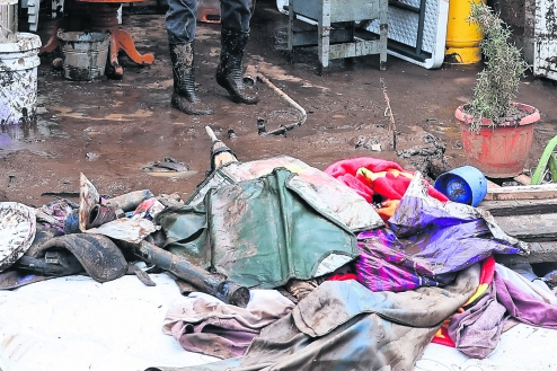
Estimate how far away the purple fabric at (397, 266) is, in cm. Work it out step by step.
Edge pixels: (357, 279), (439, 279)
Actual span: about 25.4 cm
Span in the image = 439 - 357 = 82 px
Focal length: about 1240 px
Depth = focal length * actual span / span in the image = 1240 * 25.4 / 82 = 384.1 cm
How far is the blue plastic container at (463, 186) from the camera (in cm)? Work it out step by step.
Edge pixels: (433, 185), (486, 185)
Actual span: about 18.7 cm
Span in the image = 486 - 433 = 53 px
Depth = focal length * actual span / span in the image = 1240 * 18.7 / 53 = 437.5 cm
